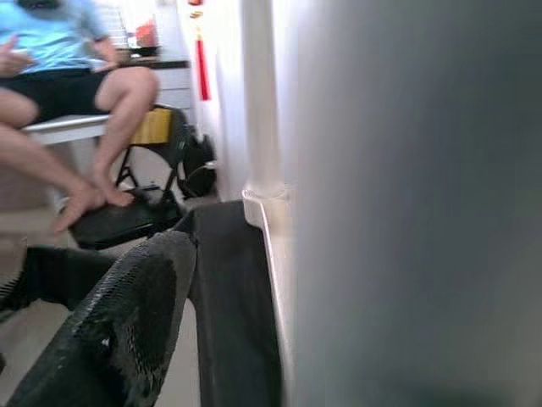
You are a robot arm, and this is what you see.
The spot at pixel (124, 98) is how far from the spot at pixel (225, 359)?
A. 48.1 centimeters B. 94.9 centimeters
B

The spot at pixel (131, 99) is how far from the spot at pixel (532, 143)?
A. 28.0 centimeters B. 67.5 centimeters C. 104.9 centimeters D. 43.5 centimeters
C

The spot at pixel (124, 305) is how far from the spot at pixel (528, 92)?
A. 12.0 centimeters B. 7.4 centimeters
A

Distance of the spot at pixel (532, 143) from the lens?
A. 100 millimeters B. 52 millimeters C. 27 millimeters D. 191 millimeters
A

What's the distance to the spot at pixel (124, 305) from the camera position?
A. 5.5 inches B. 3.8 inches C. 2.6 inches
C

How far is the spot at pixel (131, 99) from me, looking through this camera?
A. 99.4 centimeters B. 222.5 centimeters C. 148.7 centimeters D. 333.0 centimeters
A

